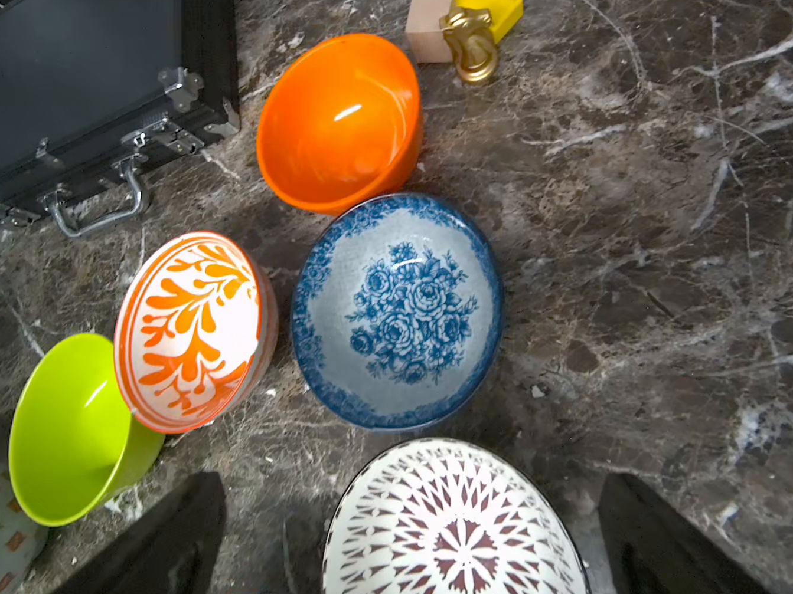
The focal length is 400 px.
How far does the tan block sit from the gripper fingertips?
[A] 28 cm [B] 257 cm [C] 59 cm [D] 123 cm
=> [A] 28 cm
gripper axis vs the plain orange bowl seen at (342, 118): inside 4 cm?
[A] No [B] Yes
=> [A] No
The blue-floral bowl seen at (397, 295) within 10 cm of the fingers' ends?
[A] No [B] Yes
=> [A] No
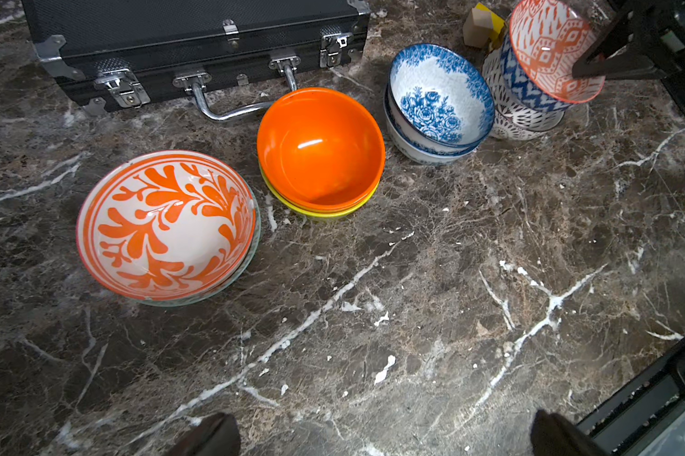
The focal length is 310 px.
How far does the plain orange bowl seen at (321, 140) sit from the gripper fingertips?
[A] 43 cm [B] 27 cm [C] 17 cm [D] 68 cm
=> [B] 27 cm
The yellow bowl seen at (311, 214) within 11 cm of the fingers' ends?
[A] Yes [B] No
=> [B] No
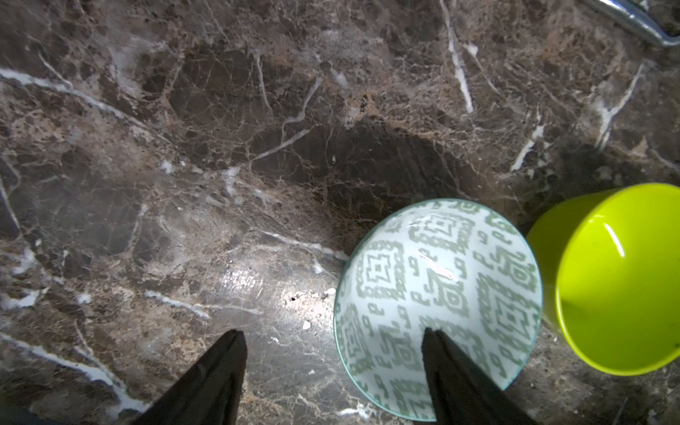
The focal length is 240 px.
How far does the plain yellow bowl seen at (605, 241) sit from the gripper fingertips?
[A] 23 cm [B] 8 cm [C] 40 cm [D] 13 cm
=> [A] 23 cm
